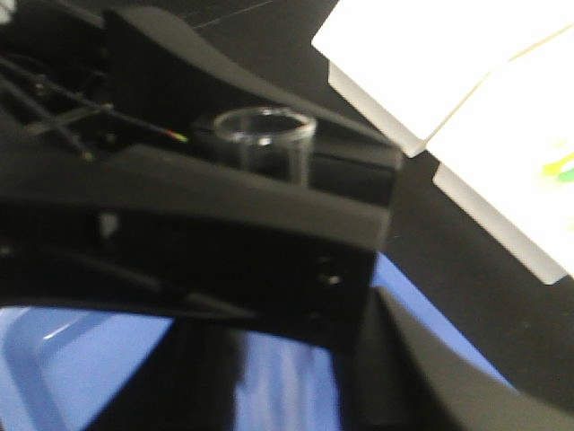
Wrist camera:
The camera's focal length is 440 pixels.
How far would I have to move to get from the spot at pixel column 408, row 259 to the spot at pixel column 409, row 410 in a straight line, in mm? A rough figure will do.
Answer: 326 millimeters
Depth of the spot at pixel column 154, row 74 from the viewer, in mm? A rough figure will do.
Answer: 112 millimeters
Which is nearer in depth, the spot at pixel column 204, row 182 or the spot at pixel column 402, row 260?
Answer: the spot at pixel column 204, row 182
Check whether the distance from the camera to the spot at pixel column 430, row 410 is below 48 millimeters. True or false?
Answer: false
How much distance separates the camera from the spot at pixel column 409, row 410, in mm? A rough figure will do.
Answer: 70 millimeters
Length of the straight line joining the spot at pixel column 154, row 74 and the spot at pixel column 399, row 344, in mm? A rough figure will do.
Answer: 85 millimeters
camera distance: the spot at pixel column 399, row 344 less than the spot at pixel column 408, row 259? True or false?
Answer: true
